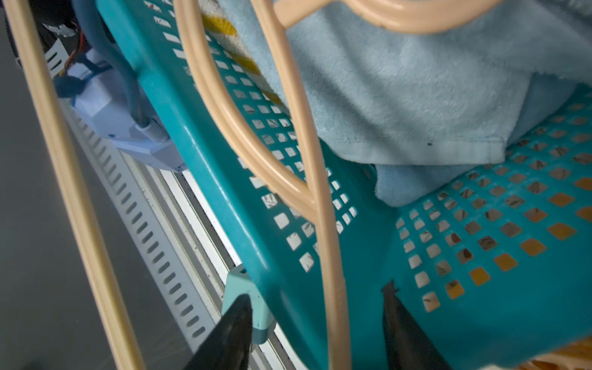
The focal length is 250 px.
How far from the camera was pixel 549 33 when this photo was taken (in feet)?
0.257

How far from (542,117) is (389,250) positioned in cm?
10.5

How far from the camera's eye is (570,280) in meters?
0.075

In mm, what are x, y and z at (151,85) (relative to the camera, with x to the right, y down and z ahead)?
(-64, -42, 118)

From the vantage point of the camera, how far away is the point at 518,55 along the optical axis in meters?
0.088

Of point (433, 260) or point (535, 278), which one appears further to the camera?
point (433, 260)

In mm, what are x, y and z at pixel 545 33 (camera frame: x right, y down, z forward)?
(88, -50, 79)

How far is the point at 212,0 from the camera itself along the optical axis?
0.493 ft

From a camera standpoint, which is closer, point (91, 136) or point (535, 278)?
point (535, 278)

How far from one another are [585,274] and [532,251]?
0.016 metres

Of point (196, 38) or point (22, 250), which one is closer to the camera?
point (196, 38)

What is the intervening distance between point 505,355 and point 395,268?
0.191ft

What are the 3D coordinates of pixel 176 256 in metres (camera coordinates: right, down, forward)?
(-0.115, 0.064, 0.264)

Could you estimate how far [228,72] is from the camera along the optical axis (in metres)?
0.155

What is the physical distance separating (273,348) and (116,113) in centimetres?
21.0

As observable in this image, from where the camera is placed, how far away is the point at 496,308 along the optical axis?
3.38 inches

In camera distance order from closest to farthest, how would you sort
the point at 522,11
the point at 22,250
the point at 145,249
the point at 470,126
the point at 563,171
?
the point at 522,11, the point at 563,171, the point at 470,126, the point at 145,249, the point at 22,250

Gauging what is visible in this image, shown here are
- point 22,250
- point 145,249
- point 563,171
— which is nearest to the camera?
point 563,171

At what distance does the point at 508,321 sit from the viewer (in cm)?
8.1

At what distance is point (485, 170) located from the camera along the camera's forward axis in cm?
13.9

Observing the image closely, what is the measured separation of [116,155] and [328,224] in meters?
0.281

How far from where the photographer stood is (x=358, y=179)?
0.181 meters
